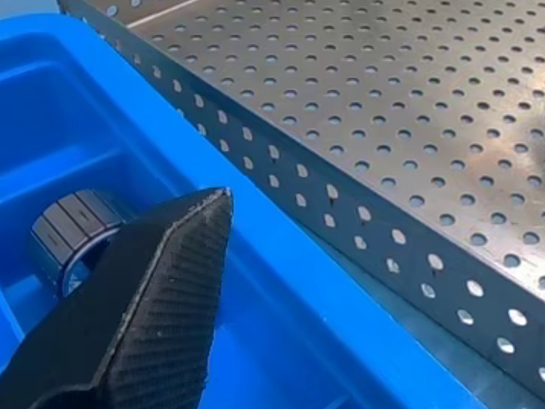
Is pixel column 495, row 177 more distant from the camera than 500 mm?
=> Nope.
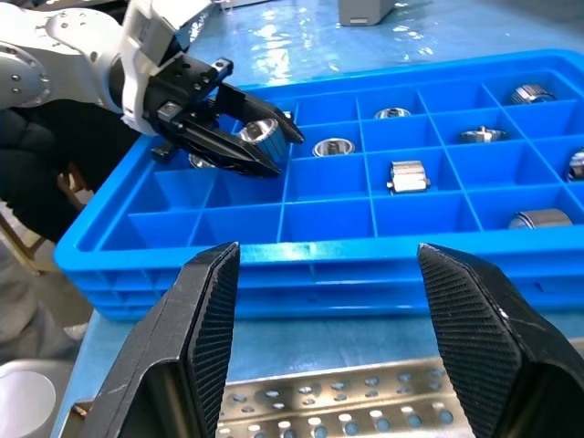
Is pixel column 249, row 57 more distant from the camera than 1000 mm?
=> Nope.
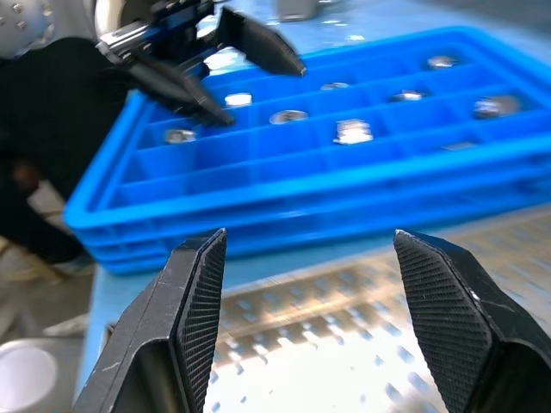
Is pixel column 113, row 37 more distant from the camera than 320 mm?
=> Nope.
